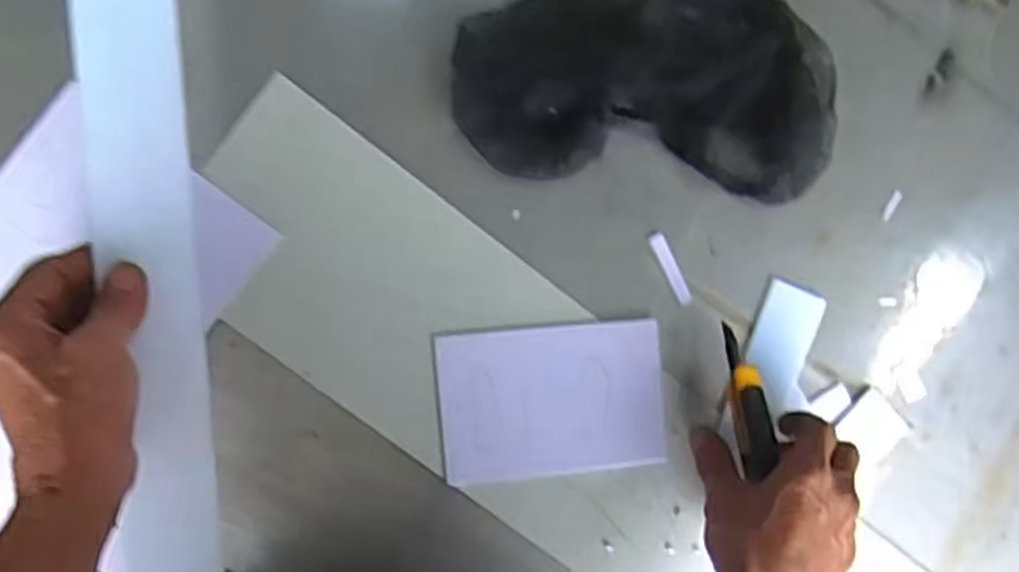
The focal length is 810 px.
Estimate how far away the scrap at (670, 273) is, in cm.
52.1
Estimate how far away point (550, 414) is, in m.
0.507
